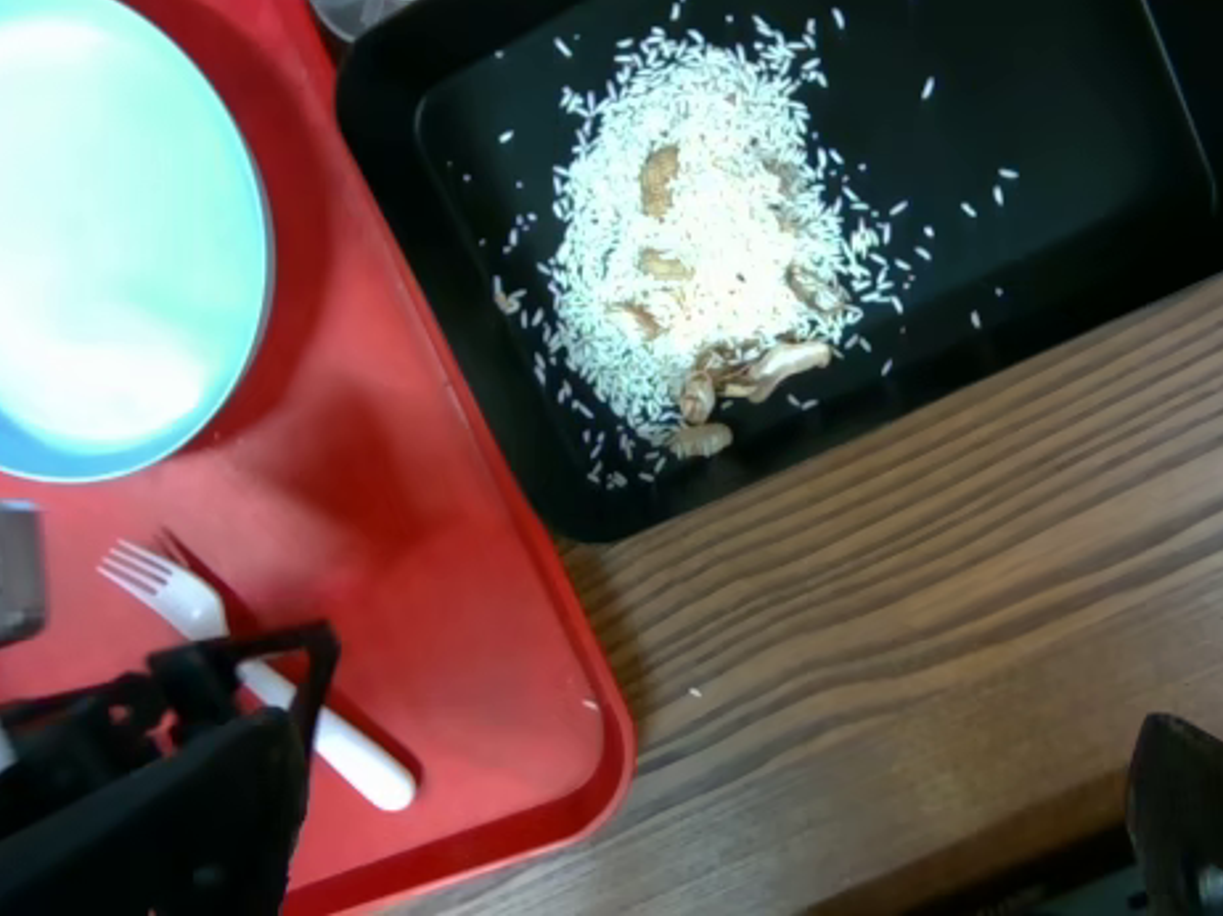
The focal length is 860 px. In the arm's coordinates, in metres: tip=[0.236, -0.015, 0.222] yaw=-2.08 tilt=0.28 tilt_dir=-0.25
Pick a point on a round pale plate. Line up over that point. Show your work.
Round pale plate: at (72, 218)
Spot straight below the gripper: (763, 438)
Error right in the image: about -0.269 m
Error up in the image: about 0.081 m
Image right, in the arm's axes = (cos(yaw), sin(yaw)) = (cos(-2.08), sin(-2.08)) = (-0.487, -0.873)
Image up, in the arm's axes = (-sin(yaw), cos(yaw)) = (0.873, -0.487)
Move = error right * image right + error up * image up = -0.269 * (-0.487, -0.873) + 0.081 * (0.873, -0.487) = (0.202, 0.195) m
Target = tip + move = (0.236, -0.015) + (0.202, 0.195) = (0.438, 0.180) m
Distance to move = sqrt(0.202^2 + 0.195^2) = 0.281 m
Lined up to begin with (within 0.02 m)? 0.281 >= 0.02, so no
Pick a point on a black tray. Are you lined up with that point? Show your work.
Black tray: at (1113, 93)
Spot straight below the gripper: (763, 438)
Error right in the image: about 0.117 m
Error up in the image: about 0.120 m
Image right, in the arm's axes = (cos(yaw), sin(yaw)) = (cos(-2.08), sin(-2.08)) = (-0.487, -0.873)
Image up, in the arm's axes = (-sin(yaw), cos(yaw)) = (0.873, -0.487)
Move = error right * image right + error up * image up = 0.117 * (-0.487, -0.873) + 0.120 * (0.873, -0.487) = (0.048, -0.161) m
Target = tip + move = (0.236, -0.015) + (0.048, -0.161) = (0.284, -0.176) m
Distance to move = sqrt(0.048^2 + (-0.161)^2) = 0.168 m
Lined up (within 0.02 m)? 0.168 >= 0.02, so no
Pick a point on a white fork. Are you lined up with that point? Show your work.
White fork: at (149, 575)
Spot straight below the gripper: (763, 438)
Error right in the image: about -0.255 m
Error up in the image: about -0.063 m
Image right, in the arm's axes = (cos(yaw), sin(yaw)) = (cos(-2.08), sin(-2.08)) = (-0.487, -0.873)
Image up, in the arm's axes = (-sin(yaw), cos(yaw)) = (0.873, -0.487)
Move = error right * image right + error up * image up = -0.255 * (-0.487, -0.873) + (-0.063) * (0.873, -0.487) = (0.069, 0.253) m
Target = tip + move = (0.236, -0.015) + (0.069, 0.253) = (0.305, 0.238) m
Distance to move = sqrt(0.069^2 + 0.253^2) = 0.262 m
Lined up (within 0.02 m)? 0.262 >= 0.02, so no
